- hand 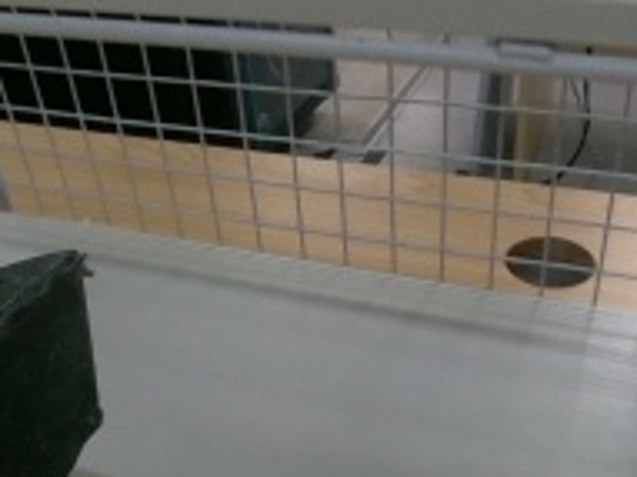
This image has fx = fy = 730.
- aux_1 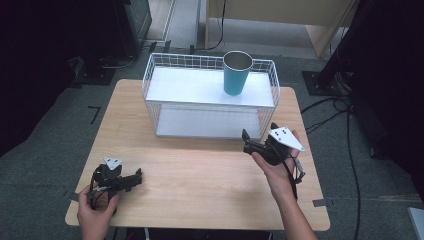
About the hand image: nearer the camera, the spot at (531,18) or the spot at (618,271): the spot at (531,18)
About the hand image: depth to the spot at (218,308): 14.1in
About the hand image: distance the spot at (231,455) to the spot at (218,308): 3.6in
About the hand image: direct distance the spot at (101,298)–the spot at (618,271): 10.7in
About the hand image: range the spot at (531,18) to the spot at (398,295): 9.1in
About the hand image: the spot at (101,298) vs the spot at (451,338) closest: the spot at (451,338)
